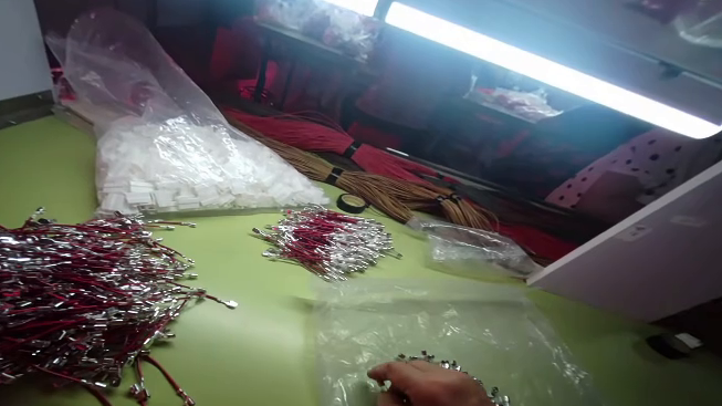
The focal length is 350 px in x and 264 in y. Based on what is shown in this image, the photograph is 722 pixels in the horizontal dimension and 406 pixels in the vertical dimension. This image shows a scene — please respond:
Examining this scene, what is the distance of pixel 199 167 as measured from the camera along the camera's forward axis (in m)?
0.437

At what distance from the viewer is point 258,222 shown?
0.478m

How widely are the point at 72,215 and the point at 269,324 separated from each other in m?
0.310

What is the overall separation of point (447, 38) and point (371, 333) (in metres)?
0.348

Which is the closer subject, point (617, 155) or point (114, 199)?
point (114, 199)

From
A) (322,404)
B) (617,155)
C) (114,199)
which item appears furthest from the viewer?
(617,155)

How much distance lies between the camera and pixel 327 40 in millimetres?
2118

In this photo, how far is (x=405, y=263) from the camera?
519mm

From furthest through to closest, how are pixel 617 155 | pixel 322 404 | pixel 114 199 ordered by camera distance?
1. pixel 617 155
2. pixel 114 199
3. pixel 322 404

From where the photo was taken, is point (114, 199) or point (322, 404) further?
point (114, 199)

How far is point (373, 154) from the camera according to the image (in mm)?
760

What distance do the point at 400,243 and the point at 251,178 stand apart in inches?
10.24

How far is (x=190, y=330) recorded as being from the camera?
281mm

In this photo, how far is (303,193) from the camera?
54.8 centimetres

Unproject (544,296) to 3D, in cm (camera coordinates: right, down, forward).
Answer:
(29.9, 20.5, 57.8)

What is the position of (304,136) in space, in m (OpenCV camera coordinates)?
(-0.117, -0.163, 0.743)

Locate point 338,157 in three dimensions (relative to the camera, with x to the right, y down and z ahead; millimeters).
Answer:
(-51, -115, 774)

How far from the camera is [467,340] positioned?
0.393 metres

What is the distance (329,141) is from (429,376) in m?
0.622

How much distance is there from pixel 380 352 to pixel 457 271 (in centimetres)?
25.9

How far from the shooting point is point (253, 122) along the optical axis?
0.764 m

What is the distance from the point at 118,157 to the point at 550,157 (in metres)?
2.121
